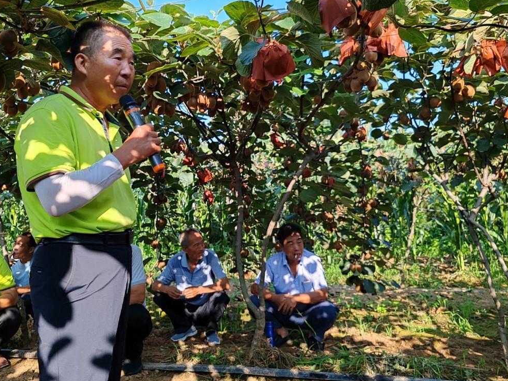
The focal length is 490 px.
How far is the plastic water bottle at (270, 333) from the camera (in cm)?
315.0
